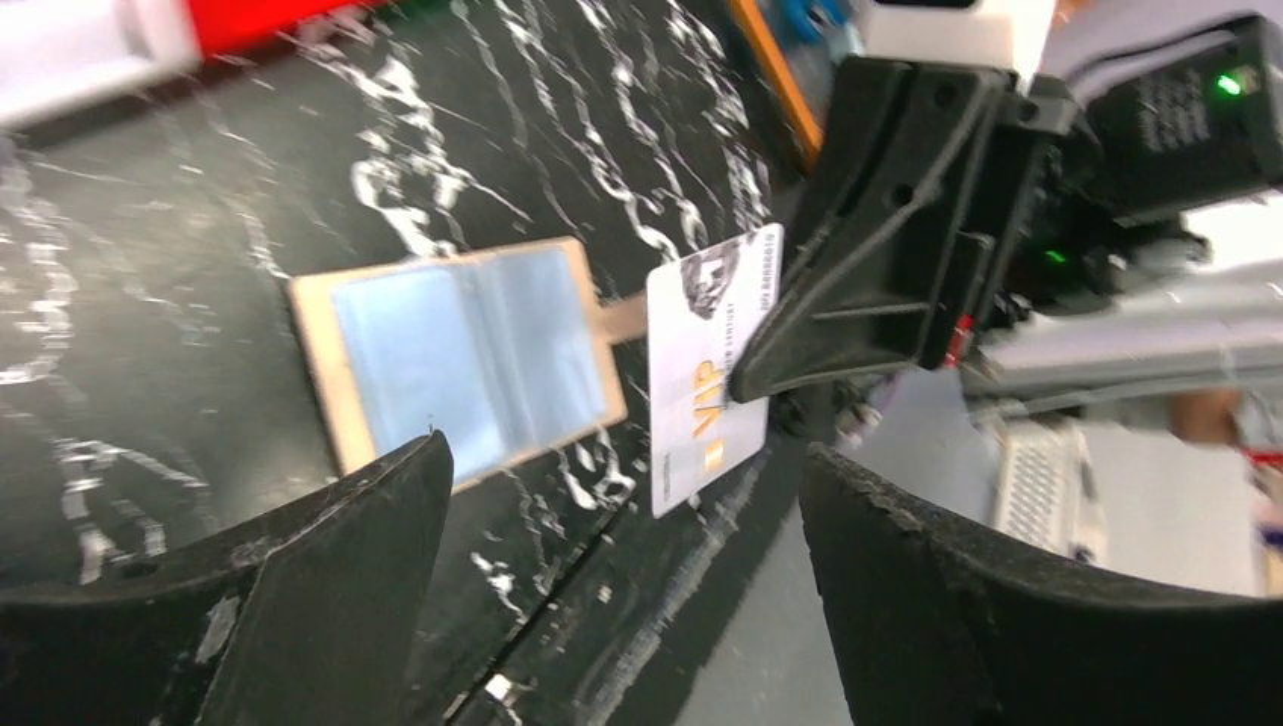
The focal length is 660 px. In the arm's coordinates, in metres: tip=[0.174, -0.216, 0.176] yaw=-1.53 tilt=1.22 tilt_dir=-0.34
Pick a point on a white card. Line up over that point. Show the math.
White card: at (710, 291)
Where the gripper would land: (331, 464)
Offset right in the picture ≈ 0.038 m
Offset up in the picture ≈ 0.045 m
Picture right, in the arm's axes = (cos(yaw), sin(yaw)) = (cos(-1.53), sin(-1.53)) = (0.041, -0.999)
Picture up, in the arm's axes = (-sin(yaw), cos(yaw)) = (0.999, 0.041)
Move = offset right · picture right + offset up · picture up = 0.038 · (0.041, -0.999) + 0.045 · (0.999, 0.041) = (0.047, -0.036) m
Target = tip + move = (0.174, -0.216) + (0.047, -0.036) = (0.221, -0.252) m
Distance to move = √(0.047² + (-0.036)²) = 0.059 m
Lined up before moving (within 0.02 m)? 0.059 ≥ 0.02, so no
